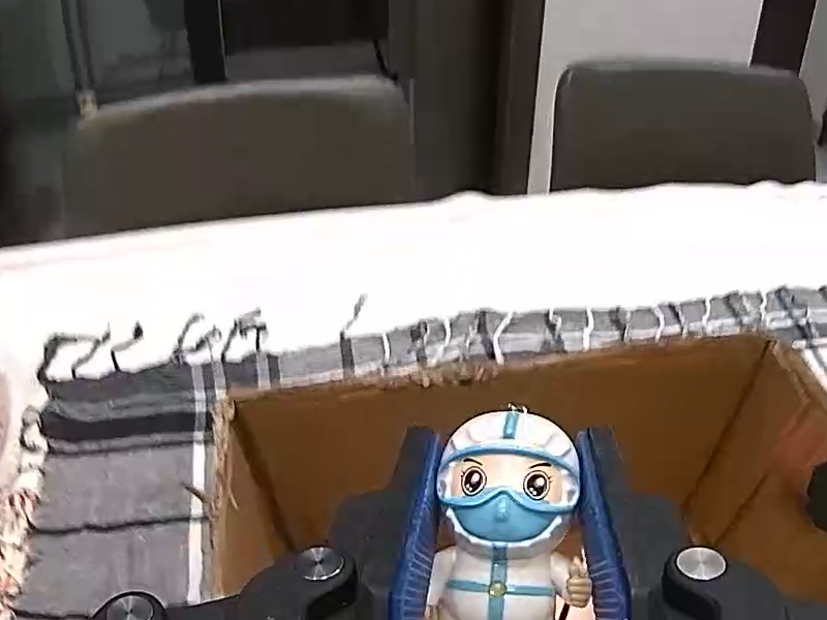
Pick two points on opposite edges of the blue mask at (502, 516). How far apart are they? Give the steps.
Real size ~ 1.8 cm
Opposite edges: (455, 516), (562, 516)
Apparent size = 562 - 455 = 107 px
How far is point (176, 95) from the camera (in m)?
0.545
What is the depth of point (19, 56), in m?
1.118
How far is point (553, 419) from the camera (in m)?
0.260
